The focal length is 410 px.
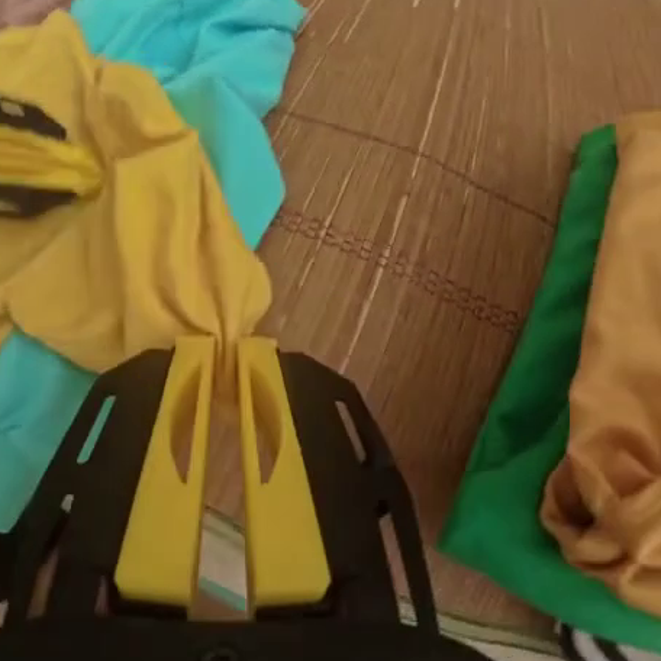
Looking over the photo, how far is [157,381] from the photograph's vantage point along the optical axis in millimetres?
90

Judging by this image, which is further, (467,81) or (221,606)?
(467,81)

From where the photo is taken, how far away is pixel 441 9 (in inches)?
13.48

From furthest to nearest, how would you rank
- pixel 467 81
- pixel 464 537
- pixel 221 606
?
pixel 467 81
pixel 221 606
pixel 464 537

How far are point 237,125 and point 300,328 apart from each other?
4.70 inches

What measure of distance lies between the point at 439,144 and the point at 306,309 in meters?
0.16

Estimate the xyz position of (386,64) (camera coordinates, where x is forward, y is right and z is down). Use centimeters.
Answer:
(30.4, 5.8, -21.8)

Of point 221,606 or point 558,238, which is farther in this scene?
point 558,238

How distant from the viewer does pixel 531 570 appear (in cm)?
14.3

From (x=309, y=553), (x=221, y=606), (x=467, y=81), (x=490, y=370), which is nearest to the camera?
(x=309, y=553)

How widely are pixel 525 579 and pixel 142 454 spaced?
0.16 metres

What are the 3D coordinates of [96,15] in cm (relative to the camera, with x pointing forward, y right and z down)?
(23.2, -16.7, -26.0)

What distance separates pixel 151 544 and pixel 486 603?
230 millimetres

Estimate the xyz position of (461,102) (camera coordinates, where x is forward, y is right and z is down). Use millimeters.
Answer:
(299, 114, -179)

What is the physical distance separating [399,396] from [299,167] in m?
0.16

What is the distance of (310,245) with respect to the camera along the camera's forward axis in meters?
0.24

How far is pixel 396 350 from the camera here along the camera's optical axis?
23.3cm

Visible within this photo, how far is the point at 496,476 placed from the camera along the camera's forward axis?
0.16 meters

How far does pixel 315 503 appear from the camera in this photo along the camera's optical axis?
0.237ft

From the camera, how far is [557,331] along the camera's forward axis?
210 mm

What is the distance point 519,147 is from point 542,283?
122 mm

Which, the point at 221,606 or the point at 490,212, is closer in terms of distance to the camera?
the point at 221,606

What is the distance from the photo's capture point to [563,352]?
201mm
